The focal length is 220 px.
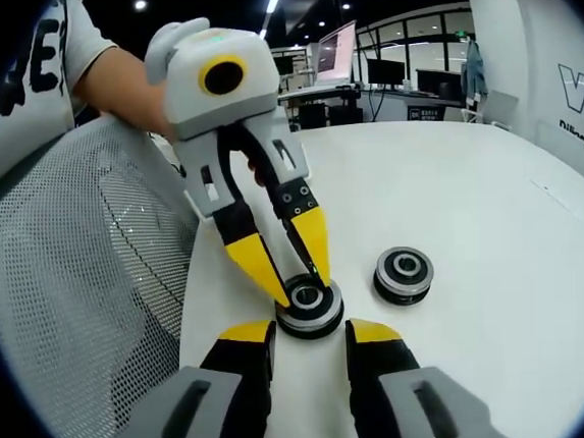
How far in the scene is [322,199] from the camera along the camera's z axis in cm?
25.4

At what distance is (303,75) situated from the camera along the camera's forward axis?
11.554 ft

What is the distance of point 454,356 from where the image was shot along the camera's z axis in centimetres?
8.4

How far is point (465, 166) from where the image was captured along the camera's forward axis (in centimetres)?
28.4

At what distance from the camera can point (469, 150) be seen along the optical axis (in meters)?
0.35

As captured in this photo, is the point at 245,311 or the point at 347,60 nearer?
the point at 245,311

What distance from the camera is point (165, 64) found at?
94mm

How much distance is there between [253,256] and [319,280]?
0.04m

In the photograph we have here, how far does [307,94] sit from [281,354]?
69.8 centimetres

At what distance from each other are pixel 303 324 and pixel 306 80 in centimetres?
444.5

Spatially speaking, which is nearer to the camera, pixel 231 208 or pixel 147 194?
pixel 231 208

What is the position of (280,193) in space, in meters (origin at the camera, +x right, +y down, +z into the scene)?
(-0.007, -0.016, 0.133)

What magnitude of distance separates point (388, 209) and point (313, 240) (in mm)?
131

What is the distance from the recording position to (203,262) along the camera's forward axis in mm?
193

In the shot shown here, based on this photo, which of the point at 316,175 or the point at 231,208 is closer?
the point at 231,208

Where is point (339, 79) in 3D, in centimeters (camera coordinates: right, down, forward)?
(15.6, -47.1, 60.8)

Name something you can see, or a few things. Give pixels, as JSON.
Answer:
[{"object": "black rubber ring", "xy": [308, 308]}]

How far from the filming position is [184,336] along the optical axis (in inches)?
5.04
